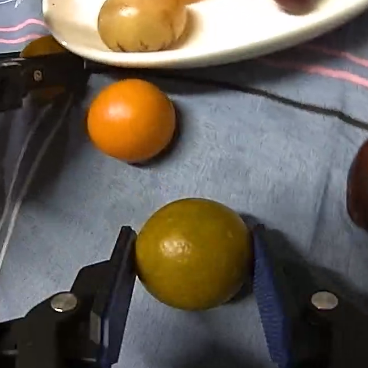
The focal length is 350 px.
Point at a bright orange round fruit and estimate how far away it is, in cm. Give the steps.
Pixel: (130, 120)
Edge pixels: (100, 92), (163, 151)
Size in pixels = sqrt((163 - 100)^2 + (151 - 92)^2) = 86 px
True size ≈ 3.8 cm
Distance = focal length * true size / size in pixels = 350 * 3.8 / 86 = 15.5 cm
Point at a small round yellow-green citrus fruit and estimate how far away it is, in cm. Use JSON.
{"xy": [193, 253], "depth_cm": 9.8}
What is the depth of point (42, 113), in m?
0.205
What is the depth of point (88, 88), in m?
0.198
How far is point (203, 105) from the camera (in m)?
0.164
